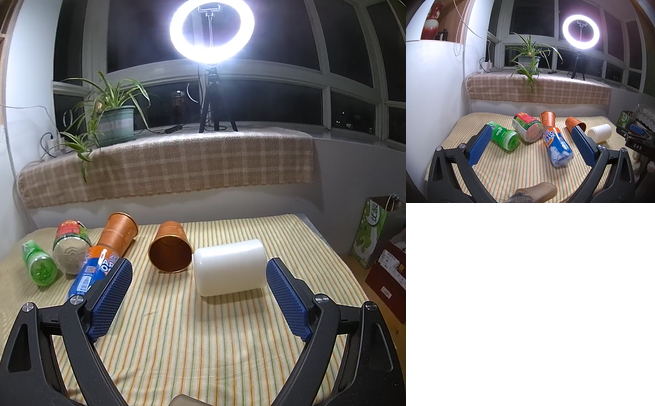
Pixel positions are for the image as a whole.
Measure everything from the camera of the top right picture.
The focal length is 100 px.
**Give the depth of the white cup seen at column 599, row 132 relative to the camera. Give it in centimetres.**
26.6 centimetres.

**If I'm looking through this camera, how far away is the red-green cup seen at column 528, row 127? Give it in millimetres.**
Estimated at 278 millimetres.

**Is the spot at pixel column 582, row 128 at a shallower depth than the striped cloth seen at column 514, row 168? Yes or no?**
No

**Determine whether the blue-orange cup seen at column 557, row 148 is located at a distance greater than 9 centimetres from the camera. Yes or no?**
Yes

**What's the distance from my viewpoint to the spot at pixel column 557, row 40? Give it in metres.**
Looks like 1.021 metres.

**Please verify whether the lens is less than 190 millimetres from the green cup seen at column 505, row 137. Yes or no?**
No

